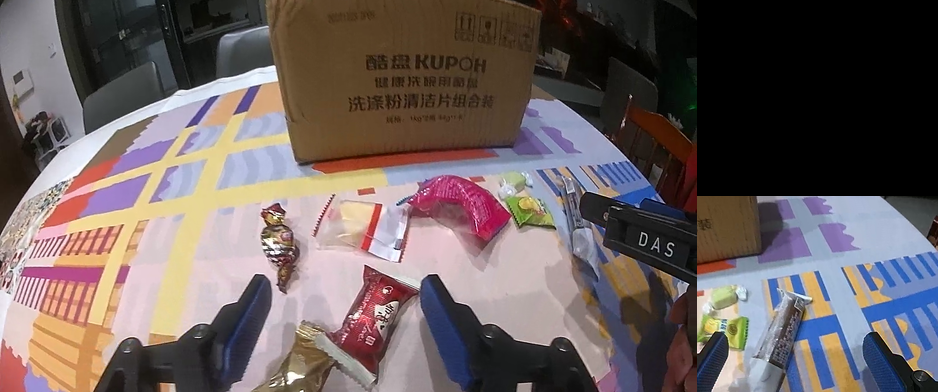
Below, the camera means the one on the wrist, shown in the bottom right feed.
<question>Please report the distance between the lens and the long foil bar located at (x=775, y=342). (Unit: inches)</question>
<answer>~5.6in</answer>
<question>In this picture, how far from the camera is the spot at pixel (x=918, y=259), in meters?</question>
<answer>~0.237m</answer>
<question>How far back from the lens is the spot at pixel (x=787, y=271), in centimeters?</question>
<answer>~20.7cm</answer>
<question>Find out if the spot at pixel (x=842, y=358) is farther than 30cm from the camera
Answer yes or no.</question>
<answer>no</answer>
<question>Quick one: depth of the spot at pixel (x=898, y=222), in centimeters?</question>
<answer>~29.1cm</answer>
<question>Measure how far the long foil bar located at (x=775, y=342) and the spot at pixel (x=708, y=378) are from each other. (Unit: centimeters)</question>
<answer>~6.6cm</answer>
